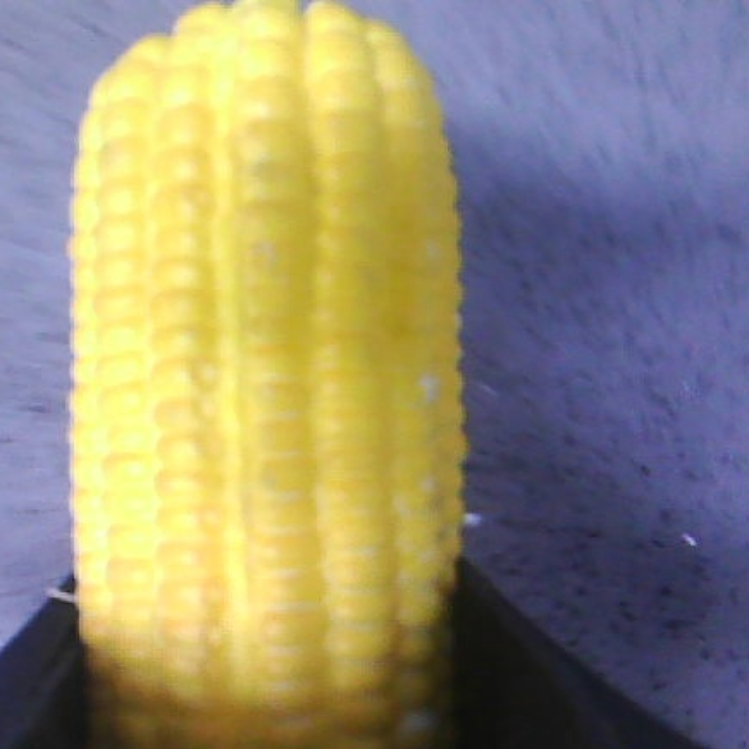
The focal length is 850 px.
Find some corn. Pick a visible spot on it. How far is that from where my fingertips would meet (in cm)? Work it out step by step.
Where the fingertips would meet: at (278, 625), depth ≈ 11.7 cm
Corn: at (267, 434), depth ≈ 8.5 cm
Forward = object depth - fingertip depth = 8.5 - 11.7 = -3.2 cm
Right of the fingertips ≈ -0.2 cm
Down from the fingertips ≈ -2.8 cm
Total distance = sqrt(forward^2 + right^2 + down^2) = sqrt((-3.2)^2 + (-0.2)^2 + (-2.8)^2) = 4.3 cm
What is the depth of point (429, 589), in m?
0.091
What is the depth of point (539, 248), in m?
0.194
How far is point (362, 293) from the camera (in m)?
0.090
